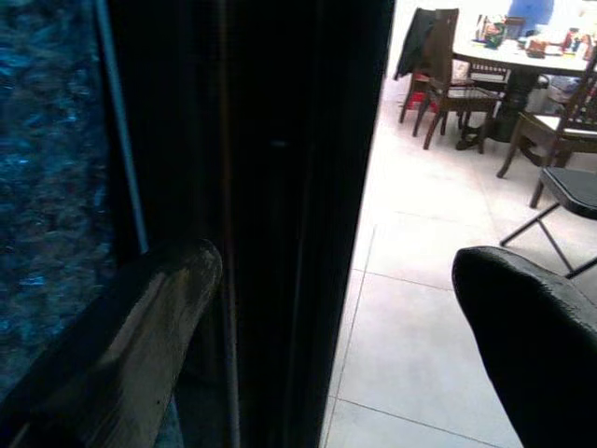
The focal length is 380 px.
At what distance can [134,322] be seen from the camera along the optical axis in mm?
62

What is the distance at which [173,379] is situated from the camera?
7.7cm

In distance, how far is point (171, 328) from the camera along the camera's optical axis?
74mm

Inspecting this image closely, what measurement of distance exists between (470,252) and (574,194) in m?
1.13

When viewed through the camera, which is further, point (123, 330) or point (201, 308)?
point (201, 308)

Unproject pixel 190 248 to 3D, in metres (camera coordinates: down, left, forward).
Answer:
(0.006, 0.024, 0.087)

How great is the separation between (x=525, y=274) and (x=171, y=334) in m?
0.07

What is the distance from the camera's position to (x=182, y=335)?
0.265 ft

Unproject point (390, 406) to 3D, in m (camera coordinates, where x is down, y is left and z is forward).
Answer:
(0.459, -0.238, 0.940)

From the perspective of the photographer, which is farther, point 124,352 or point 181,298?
point 181,298

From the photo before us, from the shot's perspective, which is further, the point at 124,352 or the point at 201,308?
the point at 201,308

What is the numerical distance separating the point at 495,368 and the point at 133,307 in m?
0.08

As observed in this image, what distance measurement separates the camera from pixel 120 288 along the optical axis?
0.07 metres

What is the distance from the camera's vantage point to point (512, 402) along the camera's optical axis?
0.08 metres

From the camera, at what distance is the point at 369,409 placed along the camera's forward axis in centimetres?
93.5

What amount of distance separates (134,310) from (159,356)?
11mm

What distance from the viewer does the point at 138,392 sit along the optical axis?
0.06 m

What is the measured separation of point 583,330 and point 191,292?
2.96 inches

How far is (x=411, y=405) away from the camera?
3.090 feet

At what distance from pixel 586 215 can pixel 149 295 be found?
3.904 feet

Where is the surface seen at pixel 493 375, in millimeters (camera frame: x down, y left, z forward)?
(35, -45, 85)
